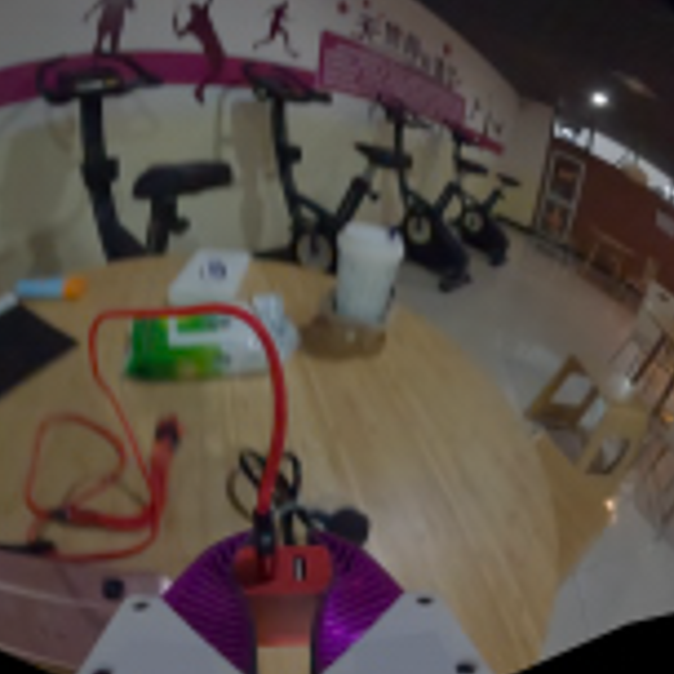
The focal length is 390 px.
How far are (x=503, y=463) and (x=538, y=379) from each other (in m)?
2.15

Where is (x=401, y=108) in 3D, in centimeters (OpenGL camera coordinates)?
(57.4, 185.0, -270.3)

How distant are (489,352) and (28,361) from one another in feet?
7.98

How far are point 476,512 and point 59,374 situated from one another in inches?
19.80

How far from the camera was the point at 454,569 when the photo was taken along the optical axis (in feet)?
0.93

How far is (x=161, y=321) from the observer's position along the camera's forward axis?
459mm

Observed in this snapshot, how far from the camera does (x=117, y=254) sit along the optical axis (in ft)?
4.14

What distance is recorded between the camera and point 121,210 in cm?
174.4

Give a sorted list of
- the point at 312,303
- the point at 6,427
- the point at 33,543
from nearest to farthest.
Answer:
the point at 33,543, the point at 6,427, the point at 312,303

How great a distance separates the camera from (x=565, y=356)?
2615mm

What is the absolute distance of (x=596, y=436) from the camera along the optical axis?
1.24 metres

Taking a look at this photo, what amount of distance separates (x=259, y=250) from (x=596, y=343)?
307.2 centimetres

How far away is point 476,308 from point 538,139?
16.625 ft

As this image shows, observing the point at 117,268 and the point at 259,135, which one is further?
the point at 259,135

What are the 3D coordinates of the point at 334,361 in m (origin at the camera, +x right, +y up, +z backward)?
(-0.002, -0.032, -0.515)

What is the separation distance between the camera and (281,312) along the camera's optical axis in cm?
50.2

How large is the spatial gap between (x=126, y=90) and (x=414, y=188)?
10.826ft

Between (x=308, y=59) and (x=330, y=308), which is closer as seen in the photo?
(x=330, y=308)

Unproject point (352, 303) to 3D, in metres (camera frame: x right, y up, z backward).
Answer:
(0.022, 0.046, -0.537)

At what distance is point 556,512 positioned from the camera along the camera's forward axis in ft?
2.54

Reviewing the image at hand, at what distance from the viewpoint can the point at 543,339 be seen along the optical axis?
9.064 ft

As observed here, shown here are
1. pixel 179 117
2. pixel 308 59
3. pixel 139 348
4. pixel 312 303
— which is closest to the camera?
pixel 139 348

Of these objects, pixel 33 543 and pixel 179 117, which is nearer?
pixel 33 543
